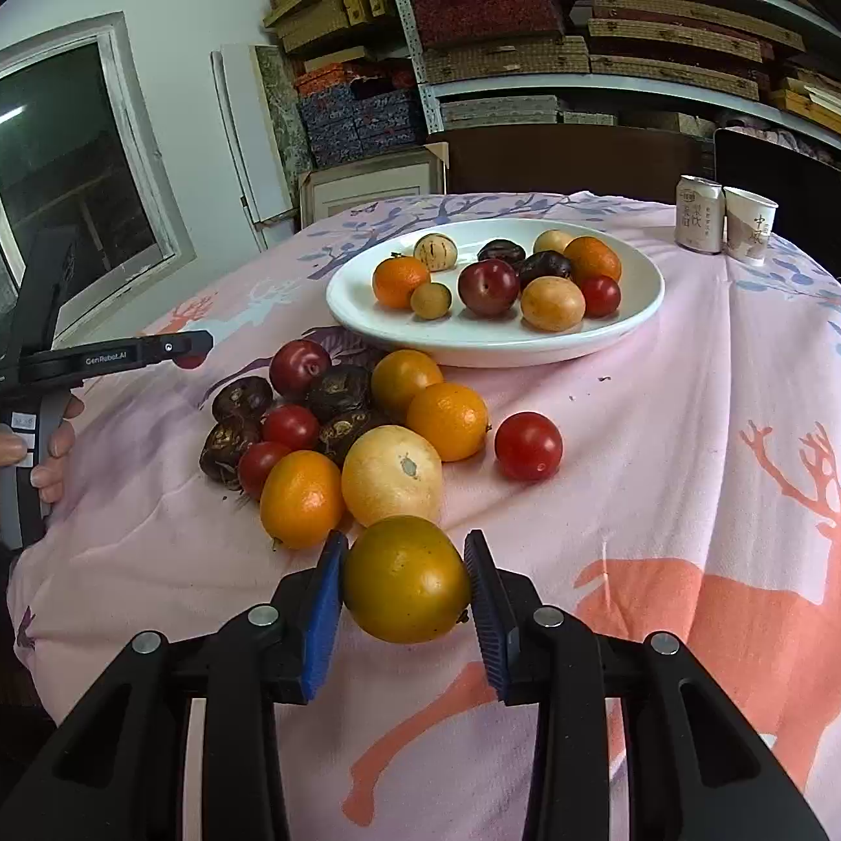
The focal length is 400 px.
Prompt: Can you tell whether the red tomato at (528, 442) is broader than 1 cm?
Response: Yep.

